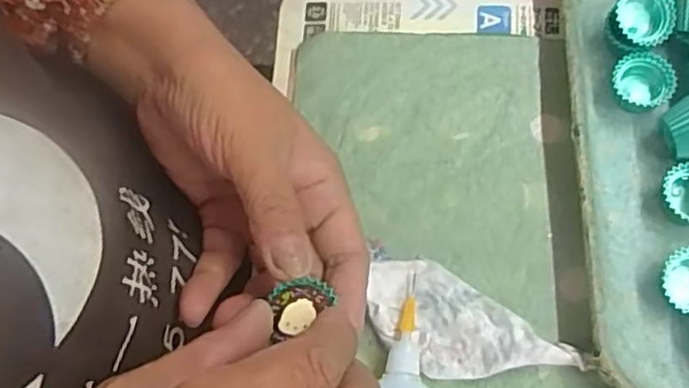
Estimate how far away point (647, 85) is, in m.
0.354
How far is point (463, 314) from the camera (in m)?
0.329
